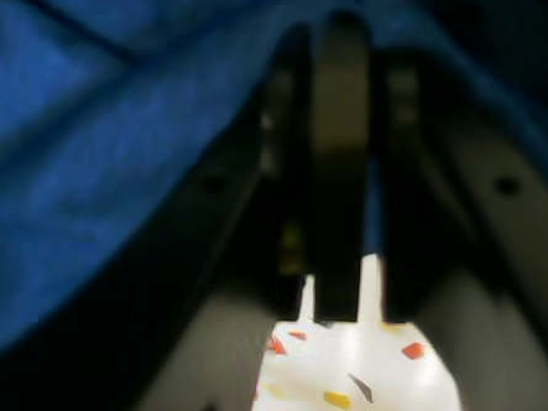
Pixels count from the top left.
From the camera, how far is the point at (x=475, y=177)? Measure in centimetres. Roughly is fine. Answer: 8 centimetres from the camera.
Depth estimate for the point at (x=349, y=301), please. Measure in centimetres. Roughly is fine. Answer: It's 10 centimetres away.
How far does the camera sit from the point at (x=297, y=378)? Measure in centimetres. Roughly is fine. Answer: 23 centimetres, roughly.
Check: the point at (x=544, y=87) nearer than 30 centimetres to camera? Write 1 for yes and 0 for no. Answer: 1
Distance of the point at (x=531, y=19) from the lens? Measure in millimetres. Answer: That's 111 millimetres.
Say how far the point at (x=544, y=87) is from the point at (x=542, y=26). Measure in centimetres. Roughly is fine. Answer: Roughly 1 centimetre.
